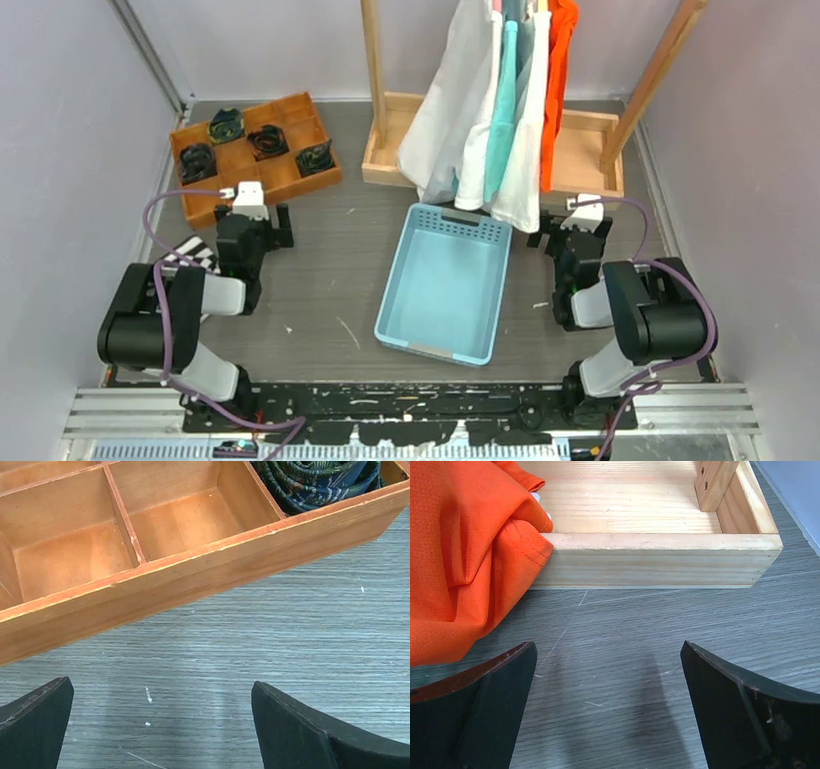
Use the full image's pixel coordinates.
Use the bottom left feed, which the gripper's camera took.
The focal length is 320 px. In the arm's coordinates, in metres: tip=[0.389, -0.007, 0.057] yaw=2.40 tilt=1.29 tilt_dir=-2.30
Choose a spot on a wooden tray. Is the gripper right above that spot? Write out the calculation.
Wooden tray: pixel (174, 584)
Going straight down, the gripper lands at: (164, 708)
Offset right in the picture ≈ 0.006 m
Offset up in the picture ≈ 0.068 m
Picture right, in the arm's axes = (cos(yaw), sin(yaw)) = (cos(2.40), sin(2.40)) = (-0.737, 0.675)
Picture up, in the arm's axes = (-sin(yaw), cos(yaw)) = (-0.675, -0.737)
Move = offset right · picture right + offset up · picture up = 0.006 · (-0.737, 0.675) + 0.068 · (-0.675, -0.737) = (-0.050, -0.046) m
Target = tip + move = (0.389, -0.007) + (-0.050, -0.046) = (0.339, -0.053) m
Distance to move = √((-0.050)² + (-0.046)²) = 0.068 m
Lined up (within 0.02 m)? 0.068 ≥ 0.02, so no
